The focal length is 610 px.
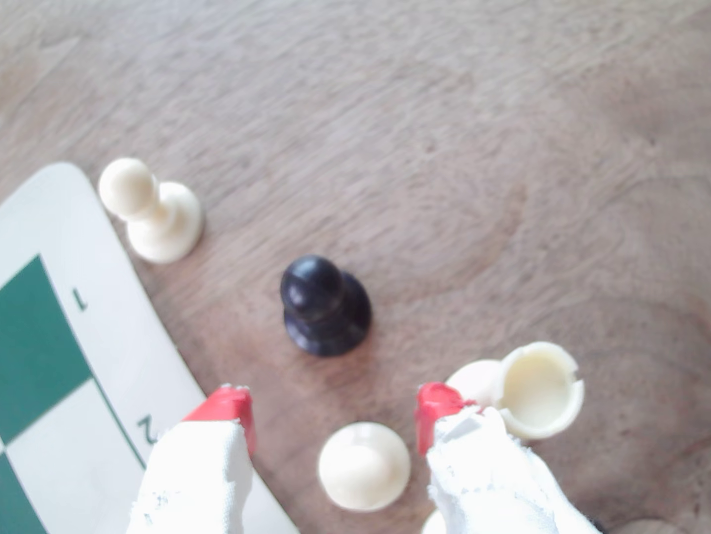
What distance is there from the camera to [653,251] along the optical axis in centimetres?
13.3

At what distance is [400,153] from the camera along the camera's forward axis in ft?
0.468

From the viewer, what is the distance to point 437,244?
137 mm

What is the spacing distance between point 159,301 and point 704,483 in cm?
14.1

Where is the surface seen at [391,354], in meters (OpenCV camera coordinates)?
(0.008, 0.019, 0.131)

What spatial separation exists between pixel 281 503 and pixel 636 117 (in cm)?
13.0

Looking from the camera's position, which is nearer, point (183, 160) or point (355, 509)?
point (355, 509)

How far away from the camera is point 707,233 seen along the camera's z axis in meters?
0.133

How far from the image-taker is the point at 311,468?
4.99 inches

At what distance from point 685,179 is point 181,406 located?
13.7cm

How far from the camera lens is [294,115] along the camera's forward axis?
0.481 ft

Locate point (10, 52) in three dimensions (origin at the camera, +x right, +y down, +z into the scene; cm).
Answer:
(-11.8, -7.4, 16.1)

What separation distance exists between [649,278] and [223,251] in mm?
101

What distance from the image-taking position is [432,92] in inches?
5.76

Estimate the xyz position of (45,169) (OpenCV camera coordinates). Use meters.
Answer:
(-0.087, -0.028, 0.147)

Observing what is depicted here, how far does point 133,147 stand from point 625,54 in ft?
0.451

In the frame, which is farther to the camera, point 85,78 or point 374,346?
point 85,78

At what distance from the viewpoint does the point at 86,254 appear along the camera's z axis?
0.461 feet

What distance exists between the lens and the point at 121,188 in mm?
114

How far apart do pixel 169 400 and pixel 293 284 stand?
0.157 ft

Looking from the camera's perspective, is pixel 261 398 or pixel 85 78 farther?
pixel 85 78
